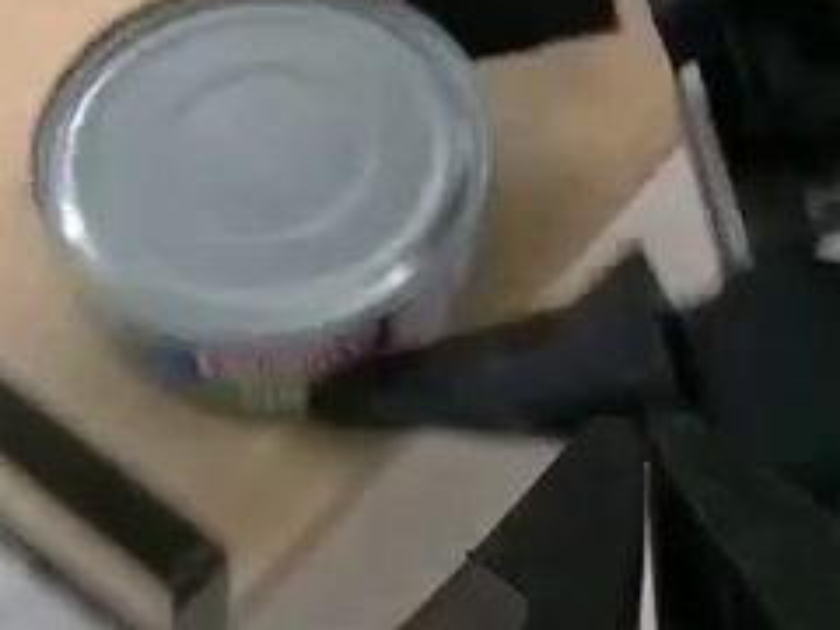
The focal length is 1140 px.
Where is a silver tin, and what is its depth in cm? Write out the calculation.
Pixel: (264, 180)
Opposite edges: (83, 282), (472, 73)
Size in pixels = sqrt((472 - 83)**2 + (282 - 73)**2) = 442 px
Real size ~ 8.3 cm
Depth = focal length * real size / size in pixels = 1140 * 8.3 / 442 = 21.4 cm
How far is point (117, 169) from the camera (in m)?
0.199
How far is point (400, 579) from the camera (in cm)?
35.4
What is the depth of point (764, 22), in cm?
18.6
